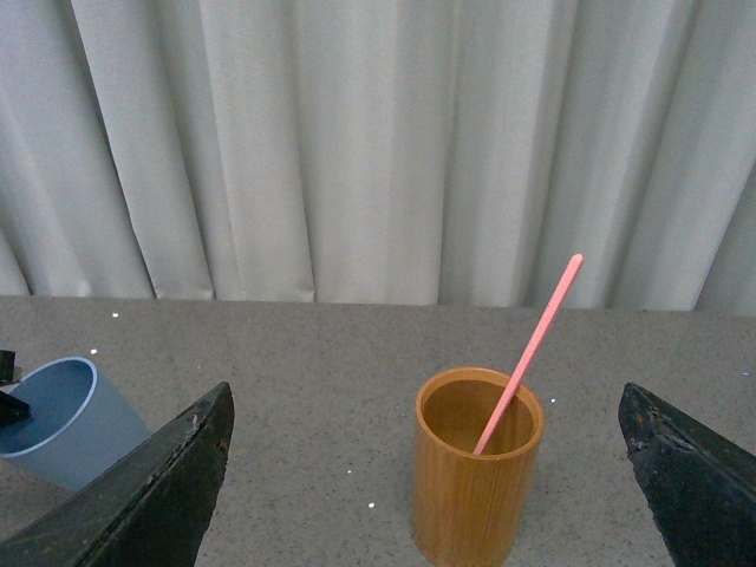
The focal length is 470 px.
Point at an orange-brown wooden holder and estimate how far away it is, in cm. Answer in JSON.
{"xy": [468, 504], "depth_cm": 29.8}
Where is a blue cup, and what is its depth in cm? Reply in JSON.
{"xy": [83, 425], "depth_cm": 30.7}
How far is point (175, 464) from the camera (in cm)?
7.5
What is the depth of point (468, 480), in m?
0.286
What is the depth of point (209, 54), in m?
0.479
